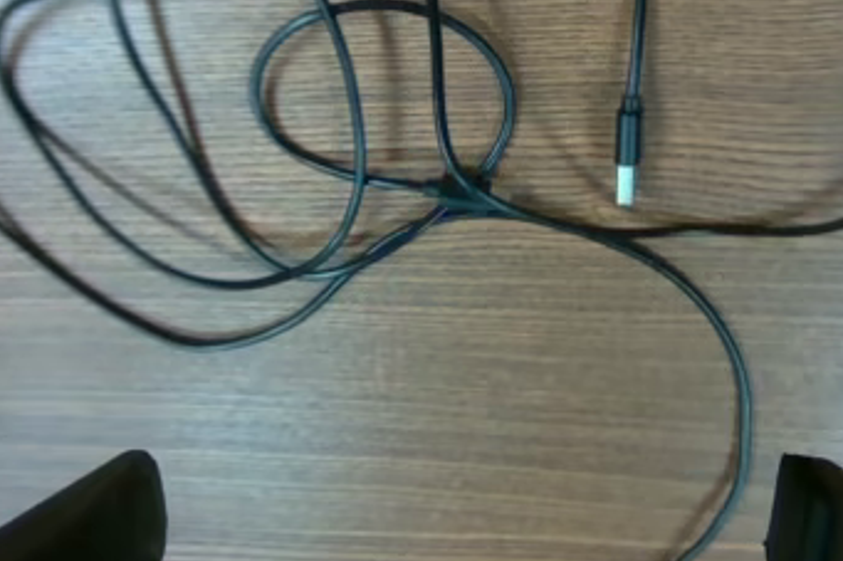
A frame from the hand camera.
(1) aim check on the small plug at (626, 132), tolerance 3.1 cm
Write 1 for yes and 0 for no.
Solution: 0
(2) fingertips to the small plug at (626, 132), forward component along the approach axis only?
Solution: About 16.0 cm along the axis.
